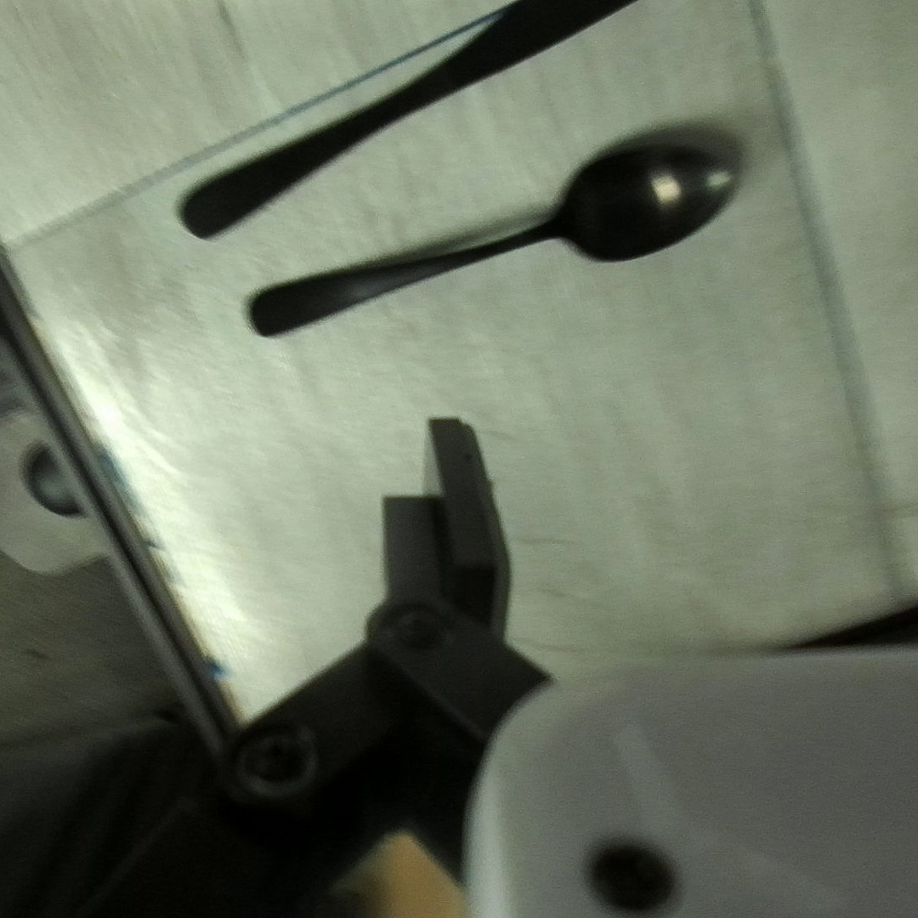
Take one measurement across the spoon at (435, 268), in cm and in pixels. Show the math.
Real span: about 20.0 cm
Edges: (255, 329), (733, 169)
Span in pixels = sqrt((733 - 255)^2 + (329 - 169)^2) = 504 px
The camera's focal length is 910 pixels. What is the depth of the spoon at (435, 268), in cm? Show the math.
Depth = focal length * real span / span in pixels = 910 * 20.0 / 504 = 36.1 cm
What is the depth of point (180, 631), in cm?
44.4
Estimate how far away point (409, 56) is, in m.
0.352
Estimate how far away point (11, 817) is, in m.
1.252
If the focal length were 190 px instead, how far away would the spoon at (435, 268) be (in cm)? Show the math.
Depth = focal length * real span / span in pixels = 190 * 20.0 / 504 = 7.5 cm
